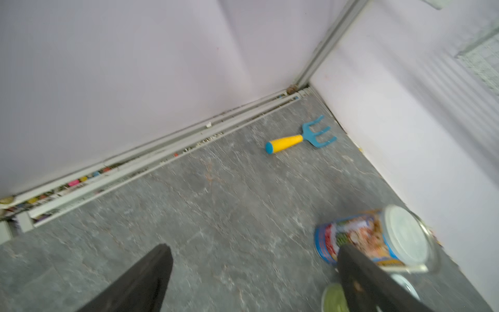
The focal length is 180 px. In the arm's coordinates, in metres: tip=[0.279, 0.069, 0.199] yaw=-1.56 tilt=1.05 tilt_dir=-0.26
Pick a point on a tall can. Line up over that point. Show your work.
Tall can: at (378, 238)
Where the gripper would land: (195, 258)
Offset right in the picture: about 0.209 m
Offset up in the picture: about 0.020 m
Picture right, in the arm's axes = (cos(yaw), sin(yaw)) = (cos(-1.56), sin(-1.56)) = (0.011, -1.000)
Picture up, in the arm's axes = (-sin(yaw), cos(yaw)) = (1.000, 0.011)
Move = offset right * picture right + offset up * picture up = 0.209 * (0.011, -1.000) + 0.020 * (1.000, 0.011) = (0.022, -0.209) m
New position = tip + move = (0.279, 0.069) + (0.022, -0.209) = (0.301, -0.140) m
Length of the move = sqrt(0.022^2 + (-0.209)^2) = 0.210 m
Lined up before moving (within 0.02 m)? 0.210 >= 0.02, so no
